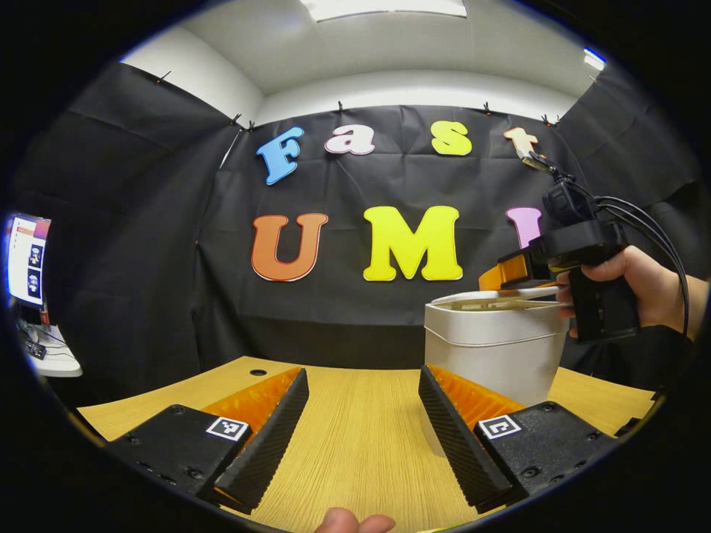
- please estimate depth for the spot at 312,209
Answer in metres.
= 0.861
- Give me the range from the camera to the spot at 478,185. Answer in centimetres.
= 79.9
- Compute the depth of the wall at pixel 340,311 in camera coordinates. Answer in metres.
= 0.759
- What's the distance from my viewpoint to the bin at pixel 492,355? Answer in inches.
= 8.9
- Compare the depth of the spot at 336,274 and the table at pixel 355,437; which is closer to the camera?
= table at pixel 355,437
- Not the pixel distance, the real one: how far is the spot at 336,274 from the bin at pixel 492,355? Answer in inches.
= 24.5
